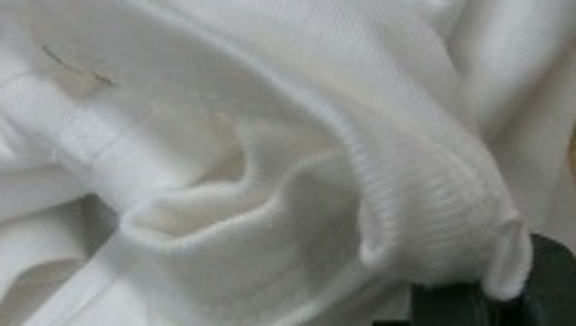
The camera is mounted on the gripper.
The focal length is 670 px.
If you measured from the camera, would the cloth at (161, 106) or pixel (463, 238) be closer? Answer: pixel (463, 238)
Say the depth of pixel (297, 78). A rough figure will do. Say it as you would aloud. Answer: nine centimetres
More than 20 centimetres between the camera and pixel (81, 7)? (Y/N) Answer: N
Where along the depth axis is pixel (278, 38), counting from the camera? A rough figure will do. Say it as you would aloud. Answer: nine centimetres
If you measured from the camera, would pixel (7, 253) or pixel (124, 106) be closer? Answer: pixel (124, 106)
